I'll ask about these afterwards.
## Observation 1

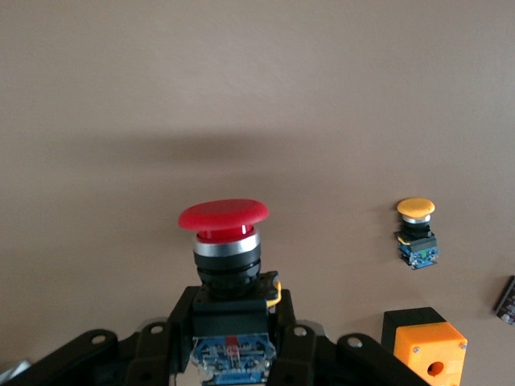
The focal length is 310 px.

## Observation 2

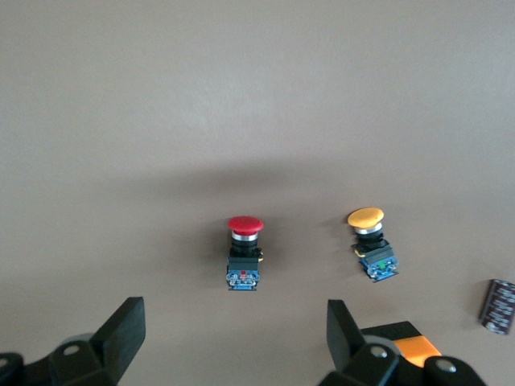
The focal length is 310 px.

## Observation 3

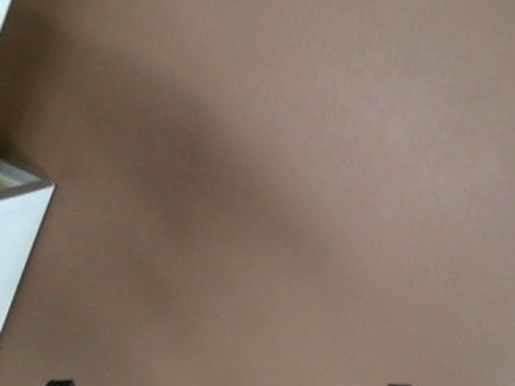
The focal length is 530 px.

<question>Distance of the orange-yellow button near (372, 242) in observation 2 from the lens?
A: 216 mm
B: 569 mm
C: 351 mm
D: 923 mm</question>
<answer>C</answer>
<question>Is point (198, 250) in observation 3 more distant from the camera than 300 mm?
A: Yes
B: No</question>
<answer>A</answer>
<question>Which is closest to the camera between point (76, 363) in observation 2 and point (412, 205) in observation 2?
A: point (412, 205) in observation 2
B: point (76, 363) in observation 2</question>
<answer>B</answer>
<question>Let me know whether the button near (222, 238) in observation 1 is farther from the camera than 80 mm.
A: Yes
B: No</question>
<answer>A</answer>
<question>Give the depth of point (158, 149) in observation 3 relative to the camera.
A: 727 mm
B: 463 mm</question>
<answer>B</answer>
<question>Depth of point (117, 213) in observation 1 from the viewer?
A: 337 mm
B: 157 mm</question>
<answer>A</answer>
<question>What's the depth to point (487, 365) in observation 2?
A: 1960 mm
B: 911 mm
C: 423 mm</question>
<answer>C</answer>
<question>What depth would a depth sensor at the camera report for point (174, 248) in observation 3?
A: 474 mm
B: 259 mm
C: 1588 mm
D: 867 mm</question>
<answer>A</answer>
